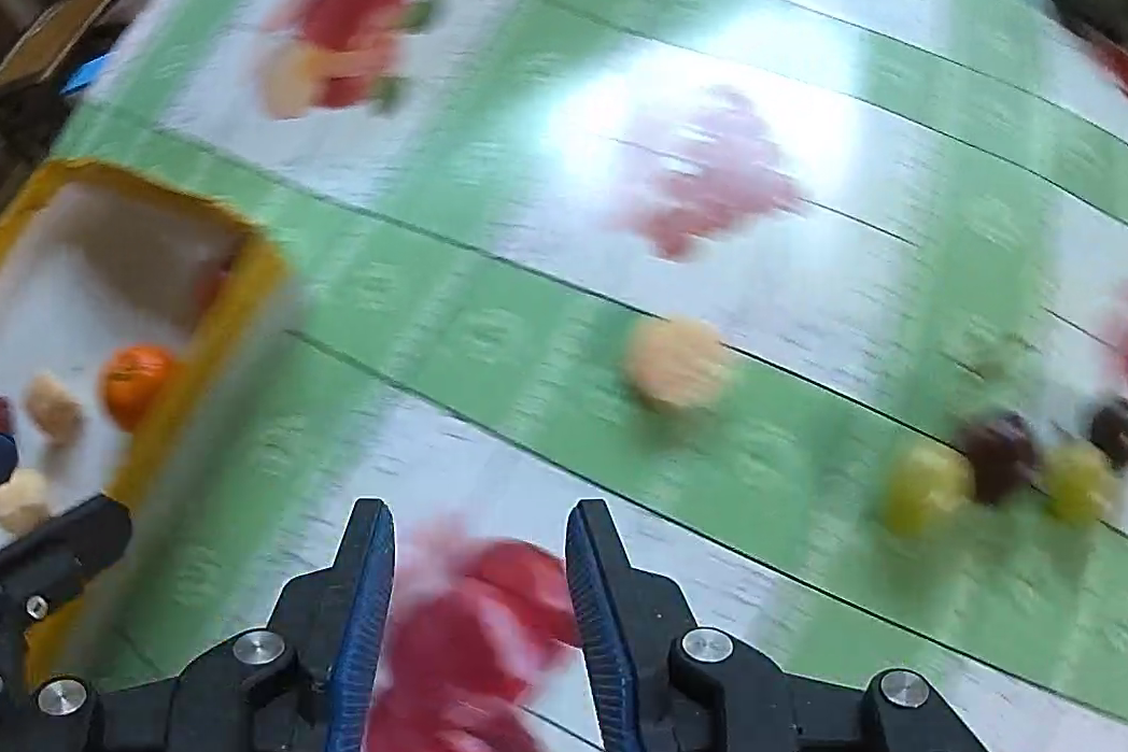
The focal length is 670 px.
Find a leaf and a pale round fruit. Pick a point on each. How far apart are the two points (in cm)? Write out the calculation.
Leaf: at (418, 18), depth ≈ 28.8 cm
Pale round fruit: at (675, 358), depth ≈ 19.1 cm
Offset across the image ≈ 18.2 cm
Depth offset = 28.8 − 19.1 = 9.7 cm
Distance = √(offset across the image² + depth offset²) = √(18.2² + 9.7²) = 20.6 cm
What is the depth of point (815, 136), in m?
0.229
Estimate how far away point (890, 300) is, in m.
0.192
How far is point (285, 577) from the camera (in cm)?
20.5
